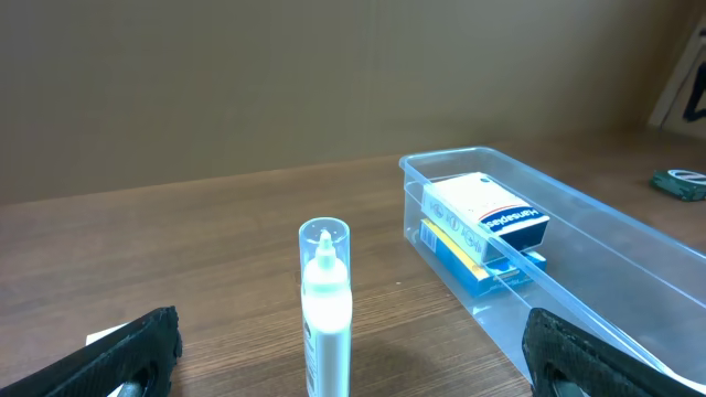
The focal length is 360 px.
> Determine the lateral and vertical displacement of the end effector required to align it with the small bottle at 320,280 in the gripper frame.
0.016 m left, then 0.041 m down.
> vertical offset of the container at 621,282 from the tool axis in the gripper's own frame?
0.132 m down.
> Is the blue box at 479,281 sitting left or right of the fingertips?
Right.
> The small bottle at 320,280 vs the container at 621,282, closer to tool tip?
The small bottle.
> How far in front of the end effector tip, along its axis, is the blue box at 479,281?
Roughly 0.175 m.
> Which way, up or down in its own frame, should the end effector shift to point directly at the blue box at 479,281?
Down.
